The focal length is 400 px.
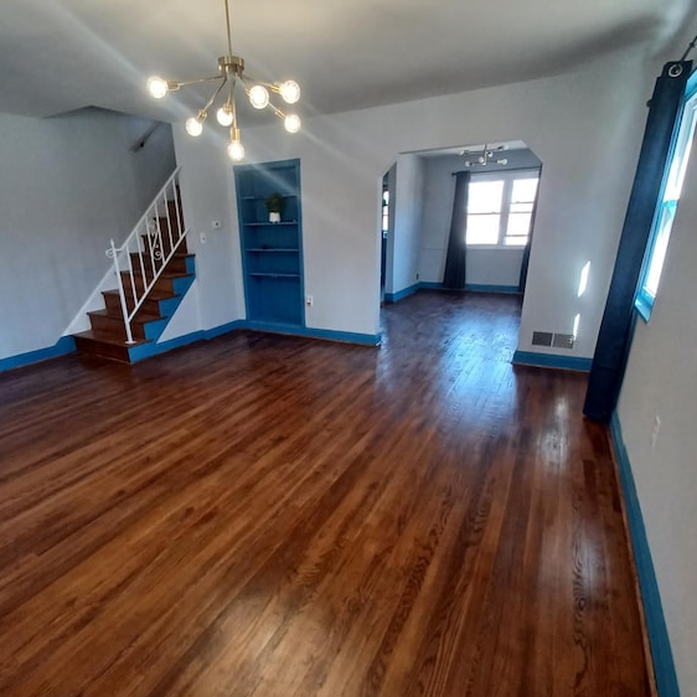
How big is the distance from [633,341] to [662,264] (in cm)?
66

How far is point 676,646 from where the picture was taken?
123 cm

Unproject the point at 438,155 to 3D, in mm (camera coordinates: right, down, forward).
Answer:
(1760, -3797, 8142)

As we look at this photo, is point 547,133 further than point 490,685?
Yes

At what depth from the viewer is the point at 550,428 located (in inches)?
116

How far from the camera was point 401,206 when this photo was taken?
730 cm

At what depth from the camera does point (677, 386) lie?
68.4 inches

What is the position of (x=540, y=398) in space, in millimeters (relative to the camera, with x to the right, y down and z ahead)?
(1628, 440, 3439)

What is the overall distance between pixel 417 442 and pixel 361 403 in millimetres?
738

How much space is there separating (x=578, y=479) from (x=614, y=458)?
0.43m

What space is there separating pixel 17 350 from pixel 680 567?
221 inches

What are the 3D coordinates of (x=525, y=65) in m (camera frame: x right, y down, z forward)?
(1.38, -2.22, 3.29)

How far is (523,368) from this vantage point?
4111 mm

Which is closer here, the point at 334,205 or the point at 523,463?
the point at 523,463

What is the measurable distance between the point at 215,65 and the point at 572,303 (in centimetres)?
371

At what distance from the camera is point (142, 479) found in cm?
230

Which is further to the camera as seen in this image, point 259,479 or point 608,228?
point 608,228

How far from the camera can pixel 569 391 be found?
11.8 feet

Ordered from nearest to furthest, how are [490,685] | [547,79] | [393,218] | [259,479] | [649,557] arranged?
[490,685] → [649,557] → [259,479] → [547,79] → [393,218]

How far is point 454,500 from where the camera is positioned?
216 centimetres

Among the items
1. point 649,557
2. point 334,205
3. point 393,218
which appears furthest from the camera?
point 393,218

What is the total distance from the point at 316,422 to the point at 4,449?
7.13 ft

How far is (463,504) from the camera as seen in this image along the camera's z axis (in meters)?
2.13
